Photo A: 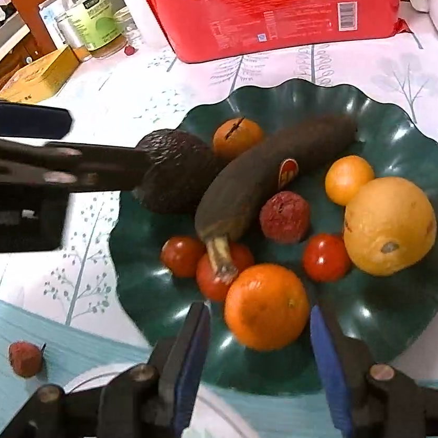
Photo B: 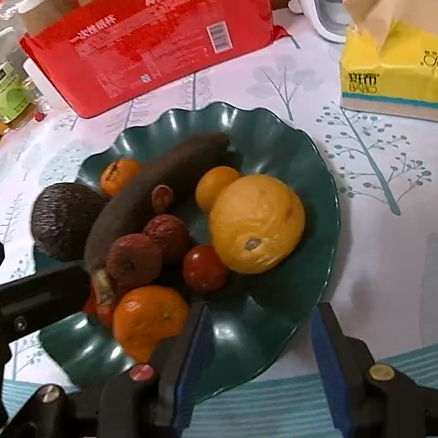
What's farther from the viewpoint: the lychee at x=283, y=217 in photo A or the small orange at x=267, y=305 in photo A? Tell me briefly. The lychee lies farther out.
